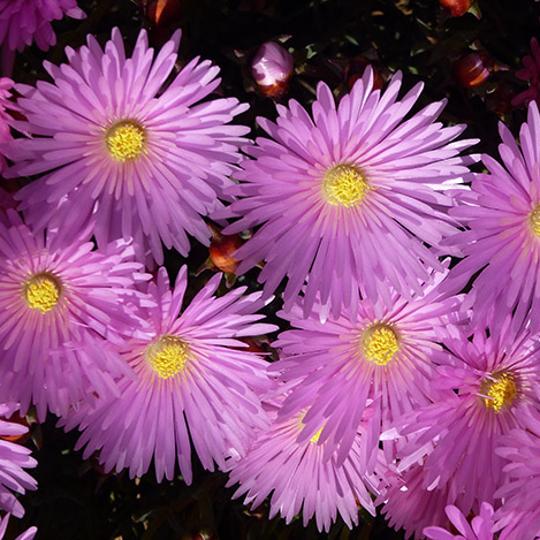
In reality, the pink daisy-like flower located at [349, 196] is 0.049 m wide.
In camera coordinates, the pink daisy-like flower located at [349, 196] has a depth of 0.237 m.
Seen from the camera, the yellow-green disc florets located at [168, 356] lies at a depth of 0.247 m.
